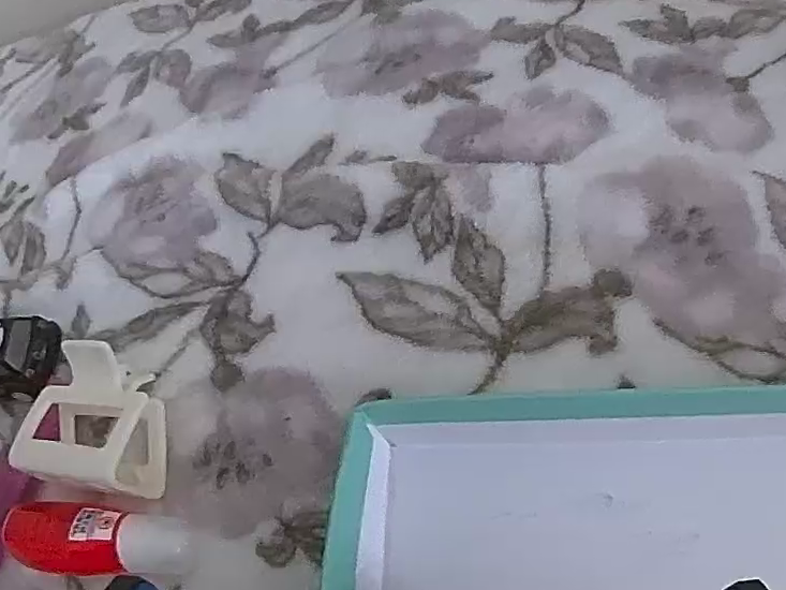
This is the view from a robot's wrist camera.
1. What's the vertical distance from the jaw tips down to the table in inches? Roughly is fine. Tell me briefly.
The tips are 2 inches up.
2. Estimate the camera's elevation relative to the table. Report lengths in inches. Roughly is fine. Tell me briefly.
The camera is at 7 inches.
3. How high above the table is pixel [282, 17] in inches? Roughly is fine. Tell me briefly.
It's 0 inches up.
